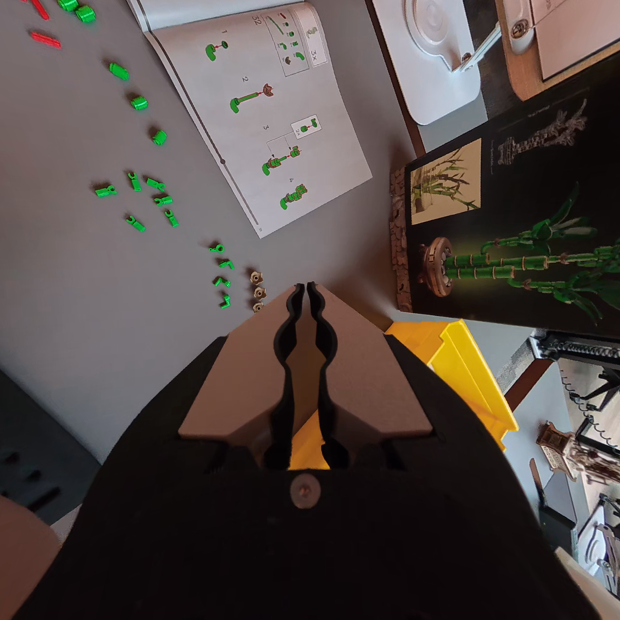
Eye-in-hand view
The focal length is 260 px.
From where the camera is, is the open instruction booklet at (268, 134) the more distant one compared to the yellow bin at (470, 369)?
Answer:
No
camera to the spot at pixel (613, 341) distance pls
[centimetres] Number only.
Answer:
169.2
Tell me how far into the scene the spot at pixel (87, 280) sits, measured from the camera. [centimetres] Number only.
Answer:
22.4
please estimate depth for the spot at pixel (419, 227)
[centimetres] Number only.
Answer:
32.0
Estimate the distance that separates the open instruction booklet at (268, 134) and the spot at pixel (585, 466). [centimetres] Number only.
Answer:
83.3
